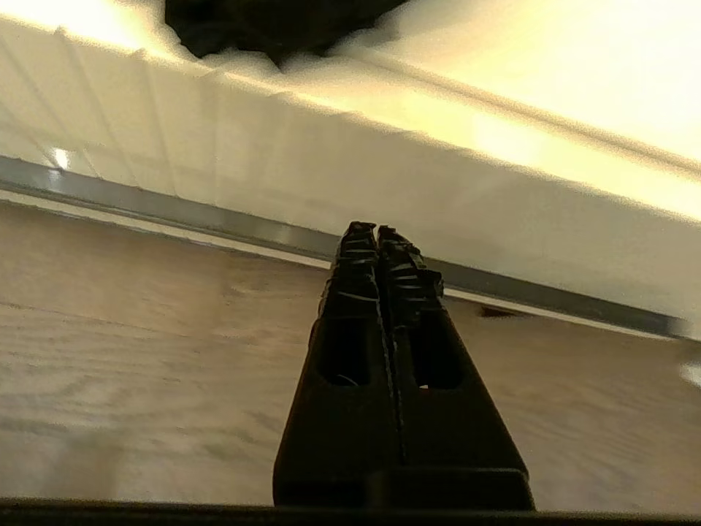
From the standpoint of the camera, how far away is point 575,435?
0.640 metres

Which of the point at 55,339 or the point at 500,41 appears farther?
the point at 55,339

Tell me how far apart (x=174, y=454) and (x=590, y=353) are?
55.8cm

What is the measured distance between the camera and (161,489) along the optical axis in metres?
0.489

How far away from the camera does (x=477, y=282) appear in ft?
1.064

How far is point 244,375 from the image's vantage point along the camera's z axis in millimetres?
532

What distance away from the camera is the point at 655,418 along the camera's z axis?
68.1 centimetres

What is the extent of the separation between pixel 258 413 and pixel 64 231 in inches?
11.64

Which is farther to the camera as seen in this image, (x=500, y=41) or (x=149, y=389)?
(x=149, y=389)

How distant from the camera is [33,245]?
492 mm

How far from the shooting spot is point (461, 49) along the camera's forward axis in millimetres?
159

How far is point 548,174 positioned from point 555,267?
12.4cm

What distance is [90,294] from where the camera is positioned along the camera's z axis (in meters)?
0.500

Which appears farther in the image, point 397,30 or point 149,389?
point 149,389

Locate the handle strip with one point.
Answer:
[153, 204]

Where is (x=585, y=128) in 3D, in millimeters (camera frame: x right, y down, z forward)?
(85, -49, 174)

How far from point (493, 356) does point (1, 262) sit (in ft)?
1.939

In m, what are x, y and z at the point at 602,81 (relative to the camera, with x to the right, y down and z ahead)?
(0.092, -0.066, 0.175)
